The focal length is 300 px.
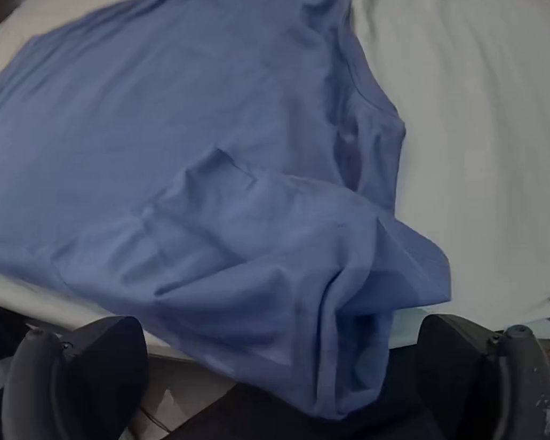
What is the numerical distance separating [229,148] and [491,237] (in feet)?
0.62

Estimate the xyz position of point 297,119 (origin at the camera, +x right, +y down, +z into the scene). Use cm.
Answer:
(1.7, -7.5, 21.7)

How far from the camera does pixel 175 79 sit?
26.7 centimetres

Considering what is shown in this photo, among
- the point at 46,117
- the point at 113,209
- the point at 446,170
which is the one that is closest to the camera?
the point at 446,170

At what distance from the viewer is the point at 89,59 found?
33.3 centimetres

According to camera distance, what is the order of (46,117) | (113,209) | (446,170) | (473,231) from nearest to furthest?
(473,231) < (446,170) < (113,209) < (46,117)

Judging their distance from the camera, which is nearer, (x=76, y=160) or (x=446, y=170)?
(x=446, y=170)

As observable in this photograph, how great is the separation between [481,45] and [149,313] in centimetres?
39.1

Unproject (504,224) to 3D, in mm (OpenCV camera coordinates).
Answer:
(149, 8, 162)

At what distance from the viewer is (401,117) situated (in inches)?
8.25

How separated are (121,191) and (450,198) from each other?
23.8cm

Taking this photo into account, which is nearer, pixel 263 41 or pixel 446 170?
pixel 446 170

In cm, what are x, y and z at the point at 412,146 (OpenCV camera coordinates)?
(9.8, -5.0, 19.7)

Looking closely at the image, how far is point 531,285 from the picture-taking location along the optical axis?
0.462 ft

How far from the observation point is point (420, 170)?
18.9 cm

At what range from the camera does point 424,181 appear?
0.18m

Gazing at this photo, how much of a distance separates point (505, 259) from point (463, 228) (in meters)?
0.04

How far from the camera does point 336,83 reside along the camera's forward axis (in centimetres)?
22.6

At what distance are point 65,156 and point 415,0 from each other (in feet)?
1.45

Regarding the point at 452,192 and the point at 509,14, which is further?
the point at 509,14

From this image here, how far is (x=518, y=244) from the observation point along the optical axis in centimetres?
15.4

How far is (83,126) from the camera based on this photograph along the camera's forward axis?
0.26 m

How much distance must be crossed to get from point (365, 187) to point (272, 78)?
0.438 ft
